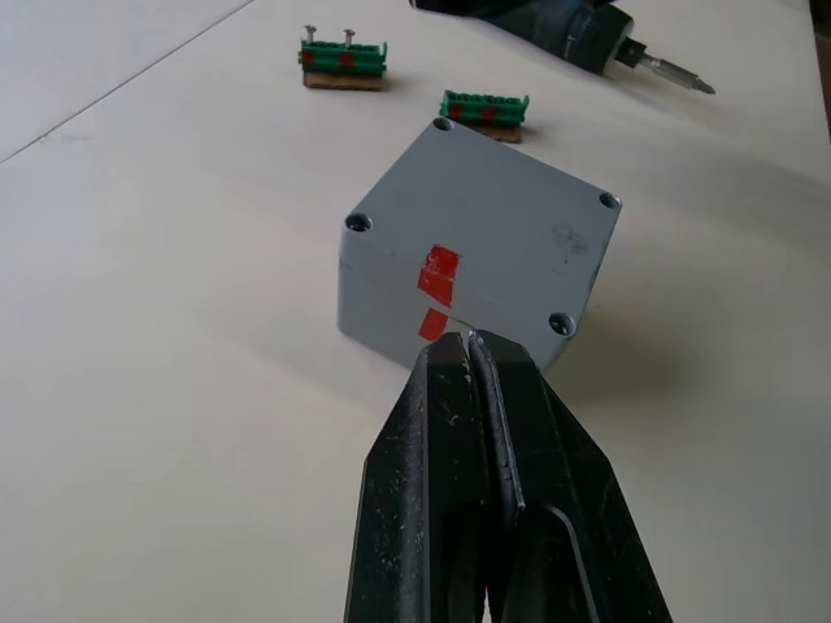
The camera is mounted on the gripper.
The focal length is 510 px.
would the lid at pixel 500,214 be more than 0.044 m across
Yep

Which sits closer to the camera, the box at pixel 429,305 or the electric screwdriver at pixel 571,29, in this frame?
box

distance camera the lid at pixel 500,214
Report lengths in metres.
0.173

